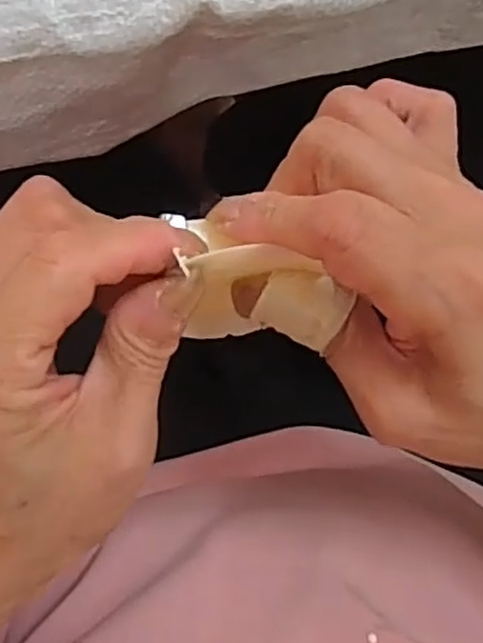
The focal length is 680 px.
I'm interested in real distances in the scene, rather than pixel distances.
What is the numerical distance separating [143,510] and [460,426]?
14.4cm

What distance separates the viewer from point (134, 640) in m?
0.240

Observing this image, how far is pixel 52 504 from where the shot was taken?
177 mm

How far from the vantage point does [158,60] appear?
0.248m

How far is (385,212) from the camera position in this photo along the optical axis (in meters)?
0.162

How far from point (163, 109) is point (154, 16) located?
2.70 inches

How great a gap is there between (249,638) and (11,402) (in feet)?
0.413

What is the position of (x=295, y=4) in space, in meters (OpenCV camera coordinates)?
(0.019, -0.111, 0.227)

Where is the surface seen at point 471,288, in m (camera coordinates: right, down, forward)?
(0.052, -0.009, 0.166)

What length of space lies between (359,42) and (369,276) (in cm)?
15.8

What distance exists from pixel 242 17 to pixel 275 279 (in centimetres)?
10.0

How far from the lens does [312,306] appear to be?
19.8 centimetres

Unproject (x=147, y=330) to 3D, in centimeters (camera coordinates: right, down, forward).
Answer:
(-2.5, 0.1, 17.7)

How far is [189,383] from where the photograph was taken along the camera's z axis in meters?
0.373

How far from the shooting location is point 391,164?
0.183 m

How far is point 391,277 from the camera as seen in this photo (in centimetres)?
16.3

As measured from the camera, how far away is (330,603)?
0.796ft

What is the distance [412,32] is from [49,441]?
21.9 cm
